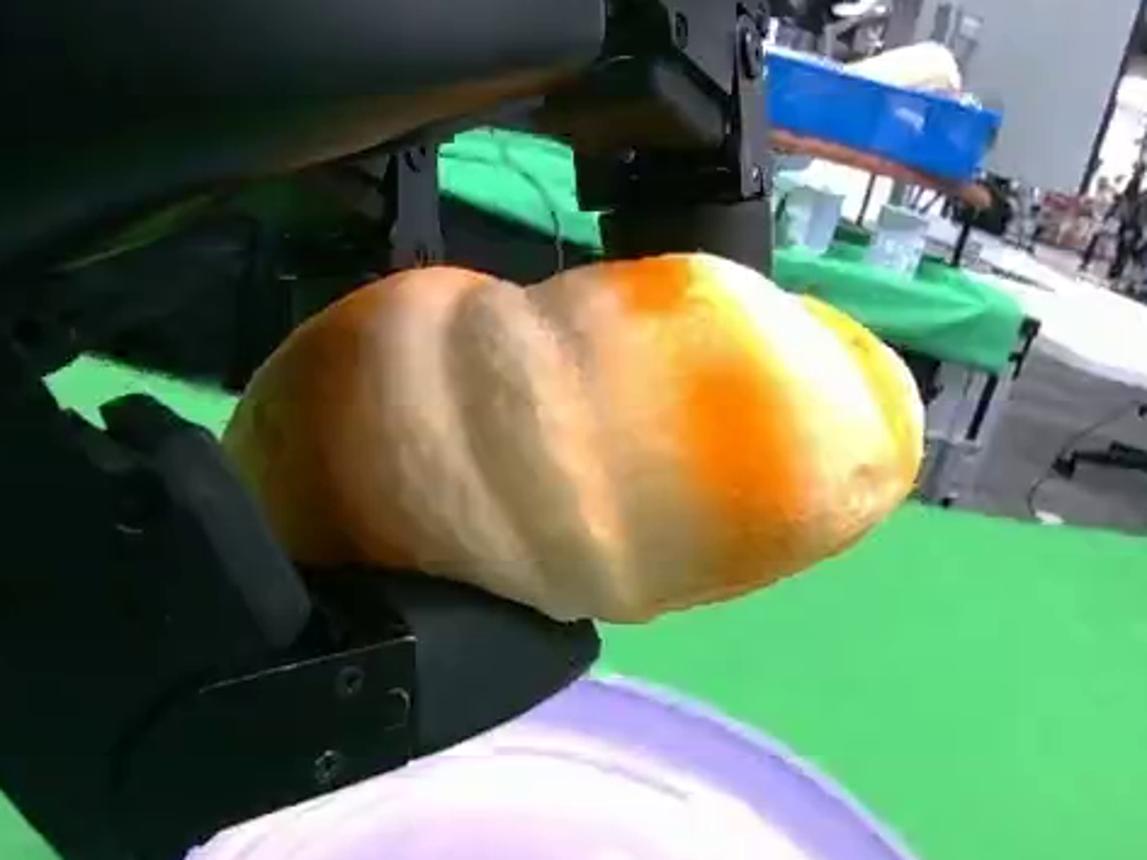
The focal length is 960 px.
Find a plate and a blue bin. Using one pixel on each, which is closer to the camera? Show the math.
Plate: pixel (564, 815), depth ≈ 25.7 cm
Blue bin: pixel (878, 110), depth ≈ 93.1 cm
Depths: 25.7 < 93.1
Answer: plate
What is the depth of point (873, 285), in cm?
85.0
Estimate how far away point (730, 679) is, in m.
0.347
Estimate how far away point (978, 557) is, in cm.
51.7
